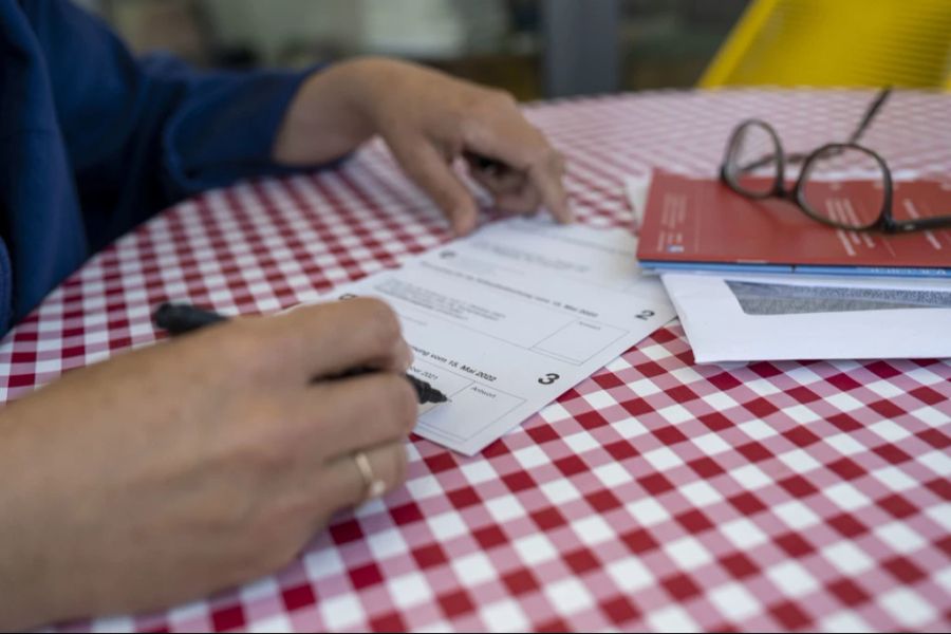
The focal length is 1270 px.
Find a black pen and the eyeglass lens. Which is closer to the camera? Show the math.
Black pen: pixel (203, 317), depth ≈ 49.5 cm
Eyeglass lens: pixel (843, 187), depth ≈ 71.9 cm
Comparison: 49.5 < 71.9
Answer: black pen
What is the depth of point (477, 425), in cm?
54.6
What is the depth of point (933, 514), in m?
0.492
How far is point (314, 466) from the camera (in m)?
0.479
